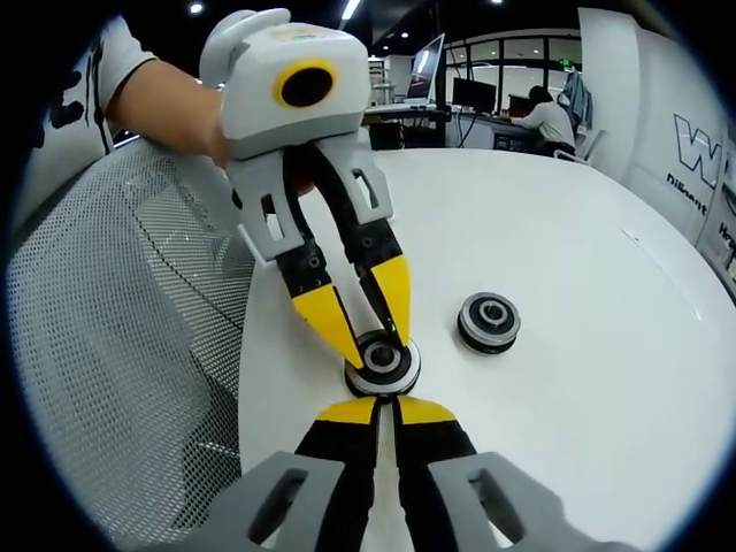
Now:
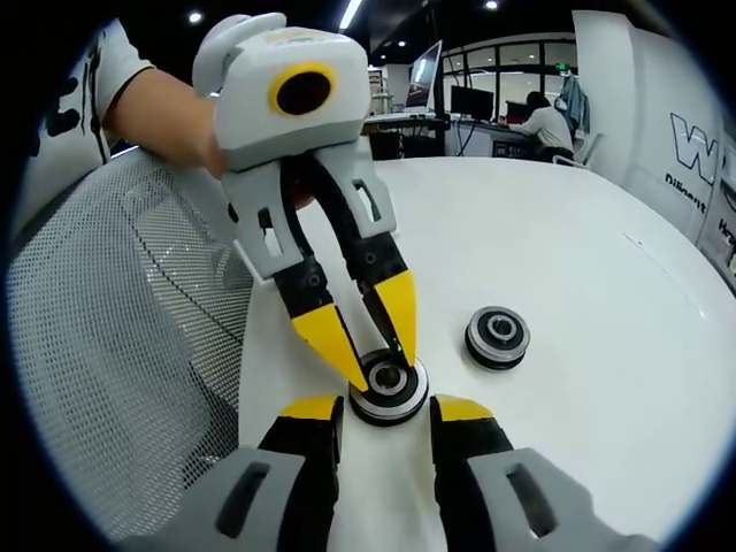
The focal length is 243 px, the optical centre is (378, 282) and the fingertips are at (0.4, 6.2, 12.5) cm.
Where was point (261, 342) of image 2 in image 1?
[262, 321]
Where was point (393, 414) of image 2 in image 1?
[386, 392]
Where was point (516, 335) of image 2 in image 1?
[507, 320]
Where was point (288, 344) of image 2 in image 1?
[288, 323]
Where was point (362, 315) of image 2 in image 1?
[359, 296]
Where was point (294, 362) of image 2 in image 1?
[294, 341]
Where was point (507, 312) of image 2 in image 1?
[499, 298]
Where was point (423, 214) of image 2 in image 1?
[421, 203]
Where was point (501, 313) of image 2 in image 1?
[493, 299]
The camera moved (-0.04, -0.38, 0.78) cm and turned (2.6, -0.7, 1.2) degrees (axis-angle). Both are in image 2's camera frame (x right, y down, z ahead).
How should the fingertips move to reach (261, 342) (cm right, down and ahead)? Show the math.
Same point in image 1: (262, 321)
Lens distortion: small
With the camera's turn undone = (262, 321) rotated by (-2.6, 0.7, -1.2) degrees = (266, 335)
Parallax in y = 335 - 342 = -7 px, too small to triangulate
Depth by eye ≈ 16.4 cm
Right of the camera ≈ -8.8 cm
Down from the camera ≈ 4.5 cm
Offset = (right, down, depth) - fingertips = (-8.8, 4.5, 16.4) - (0.4, 6.2, 12.5) = (-9.2, -1.7, 3.9) cm
Between the fingers? no
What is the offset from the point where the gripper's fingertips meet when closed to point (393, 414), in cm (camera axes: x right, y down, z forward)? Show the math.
Same point in image 1: (386, 392)
Lens distortion: too large to triangulate
Depth by eye ≈ 10.7 cm
Right of the camera ≈ 0.7 cm
Down from the camera ≈ 6.5 cm
Offset = (right, down, depth) - fingertips = (0.7, 6.5, 10.7) - (0.4, 6.2, 12.5) = (0.3, 0.3, -1.8) cm
Between the fingers? yes
